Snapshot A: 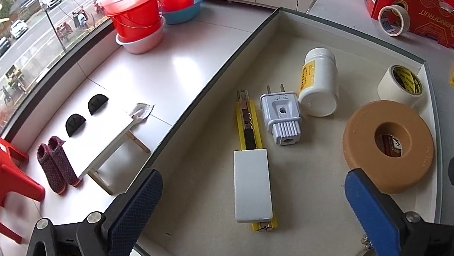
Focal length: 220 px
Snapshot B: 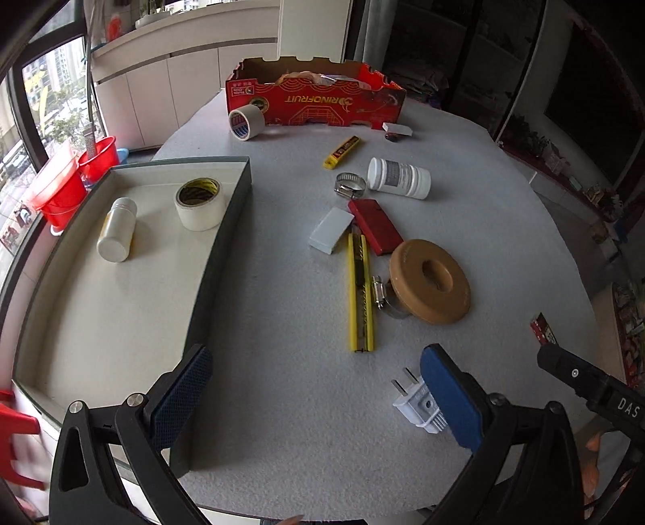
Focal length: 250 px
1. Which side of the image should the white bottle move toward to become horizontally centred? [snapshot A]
left
